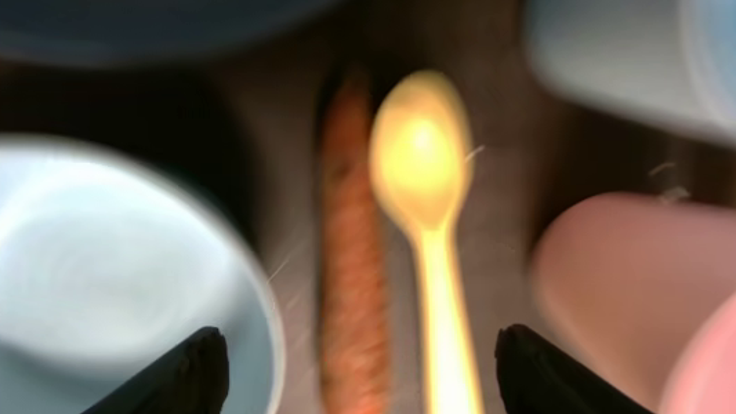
How far is the surface at [220, 213] from where the picture was taken? Reply in plain English.
I'd estimate 15.7cm.

What distance separates the surface at [224, 204] from the camera? Reply in plain English.
Roughly 15.7cm from the viewpoint.

Compute the depth of the surface at [565, 389] in camera coordinates. Reply in plain English.
Depth: 6.9cm.

